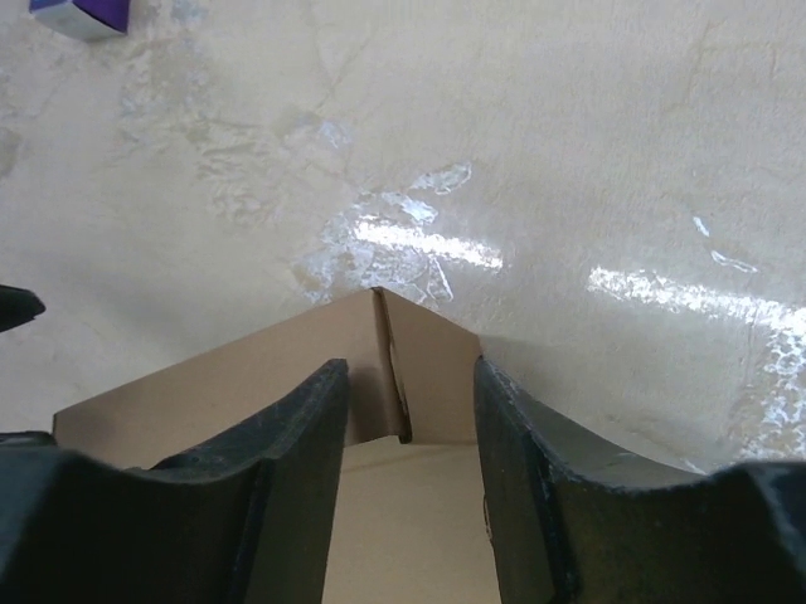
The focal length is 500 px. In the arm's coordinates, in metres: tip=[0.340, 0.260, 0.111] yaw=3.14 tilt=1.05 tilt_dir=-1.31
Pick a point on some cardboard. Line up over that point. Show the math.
Cardboard: pixel (409, 357)
Where the gripper would land: (419, 369)
Error right in the image ≈ -0.004 m
Error up in the image ≈ 0.003 m
Image right, in the arm's axes = (cos(yaw), sin(yaw)) = (cos(3.14), sin(3.14)) = (-1.000, 0.002)
Image up, in the arm's axes = (-sin(yaw), cos(yaw)) = (-0.002, -1.000)
Move = error right · image right + error up · image up = -0.004 · (-1.000, 0.002) + 0.003 · (-0.002, -1.000) = (0.004, -0.003) m
Goal = tip + move = (0.340, 0.260) + (0.004, -0.003) = (0.344, 0.257) m
Distance to move = √(0.004² + (-0.003)²) = 0.005 m
Lined up already (within 0.02 m)? 0.005 < 0.02, so yes
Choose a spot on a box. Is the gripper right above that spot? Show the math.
Box: pixel (82, 19)
Where the gripper would land: (419, 369)
Error right in the image ≈ -0.273 m
Error up in the image ≈ 0.238 m
Image right, in the arm's axes = (cos(yaw), sin(yaw)) = (cos(3.14), sin(3.14)) = (-1.000, 0.002)
Image up, in the arm's axes = (-sin(yaw), cos(yaw)) = (-0.002, -1.000)
Move = error right · image right + error up · image up = -0.273 · (-1.000, 0.002) + 0.238 · (-0.002, -1.000) = (0.273, -0.239) m
Goal = tip + move = (0.340, 0.260) + (0.273, -0.239) = (0.613, 0.021) m
Distance to move = √(0.273² + (-0.239)²) = 0.363 m
Lined up (within 0.02 m)? 0.363 ≥ 0.02, so no
